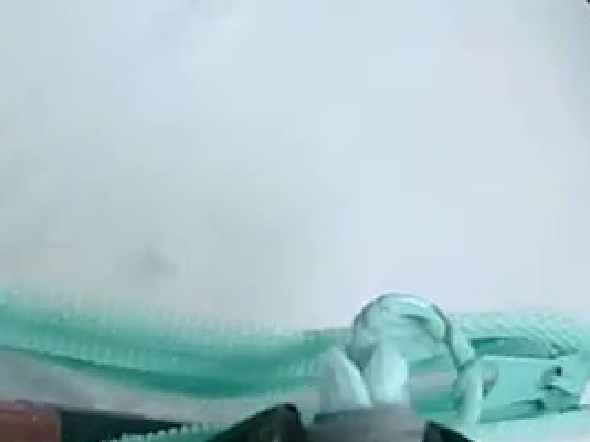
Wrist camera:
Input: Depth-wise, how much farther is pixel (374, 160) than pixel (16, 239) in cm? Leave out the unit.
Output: 6.7
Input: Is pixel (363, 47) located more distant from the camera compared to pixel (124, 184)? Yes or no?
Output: Yes.
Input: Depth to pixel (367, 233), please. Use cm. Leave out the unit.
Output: 42.2
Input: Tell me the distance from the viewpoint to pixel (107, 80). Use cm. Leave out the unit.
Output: 42.6
